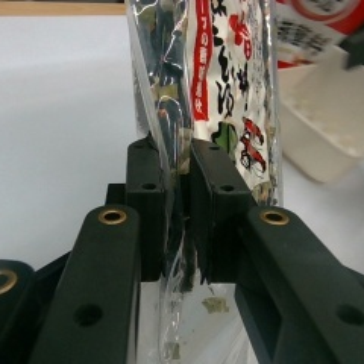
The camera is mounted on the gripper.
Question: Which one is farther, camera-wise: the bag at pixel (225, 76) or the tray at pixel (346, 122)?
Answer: Given the bag at pixel (225, 76) and the tray at pixel (346, 122), the farther one from the lens is the tray.

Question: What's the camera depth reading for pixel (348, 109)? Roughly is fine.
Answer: Along the camera's viewing axis, pixel (348, 109) is 45 cm out.

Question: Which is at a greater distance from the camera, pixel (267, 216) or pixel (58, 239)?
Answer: Of pixel (267, 216) and pixel (58, 239), the more distant from the viewpoint is pixel (58, 239).

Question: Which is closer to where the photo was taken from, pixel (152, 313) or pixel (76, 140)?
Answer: Checking pixel (152, 313) against pixel (76, 140), the one with less depth is pixel (152, 313).

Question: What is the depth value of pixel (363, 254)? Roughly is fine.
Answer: Pixel (363, 254) is at a depth of 33 cm.

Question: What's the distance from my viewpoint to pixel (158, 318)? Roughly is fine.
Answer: Seen from the camera, pixel (158, 318) lies at a depth of 10 cm.

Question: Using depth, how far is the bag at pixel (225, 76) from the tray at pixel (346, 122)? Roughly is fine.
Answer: From the bag at pixel (225, 76) to the tray at pixel (346, 122) it is 39 cm.

